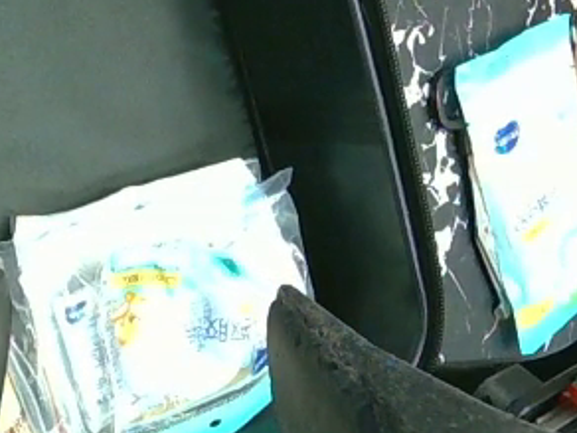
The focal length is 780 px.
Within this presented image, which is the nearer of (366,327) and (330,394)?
(330,394)

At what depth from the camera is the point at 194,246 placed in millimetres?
266

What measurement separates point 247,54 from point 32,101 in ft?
0.318

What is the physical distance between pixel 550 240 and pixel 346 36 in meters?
0.236

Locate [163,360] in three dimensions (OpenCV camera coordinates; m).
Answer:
(-0.043, 0.049, 0.261)

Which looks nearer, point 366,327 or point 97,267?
point 97,267

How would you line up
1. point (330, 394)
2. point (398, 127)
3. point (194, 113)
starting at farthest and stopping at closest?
point (194, 113) → point (398, 127) → point (330, 394)

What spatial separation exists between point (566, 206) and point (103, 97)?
0.293 meters

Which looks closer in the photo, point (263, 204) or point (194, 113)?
point (263, 204)

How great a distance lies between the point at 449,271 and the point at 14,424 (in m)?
0.267

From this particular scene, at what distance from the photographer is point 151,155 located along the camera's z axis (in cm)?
31.5

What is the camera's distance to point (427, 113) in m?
0.424

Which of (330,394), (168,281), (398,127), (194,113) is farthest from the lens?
(194,113)

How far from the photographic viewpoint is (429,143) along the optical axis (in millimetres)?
427

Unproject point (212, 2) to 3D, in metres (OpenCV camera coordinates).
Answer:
(-0.032, -0.091, 0.328)

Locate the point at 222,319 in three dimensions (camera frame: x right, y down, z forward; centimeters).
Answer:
(-2.4, 3.6, 27.5)

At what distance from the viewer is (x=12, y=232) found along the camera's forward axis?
0.882 feet

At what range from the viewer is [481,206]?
0.447m

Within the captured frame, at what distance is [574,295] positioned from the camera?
1.629ft

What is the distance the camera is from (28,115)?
0.921ft

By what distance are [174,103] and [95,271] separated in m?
0.085

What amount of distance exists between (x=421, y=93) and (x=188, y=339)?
0.214 metres

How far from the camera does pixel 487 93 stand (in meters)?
0.432
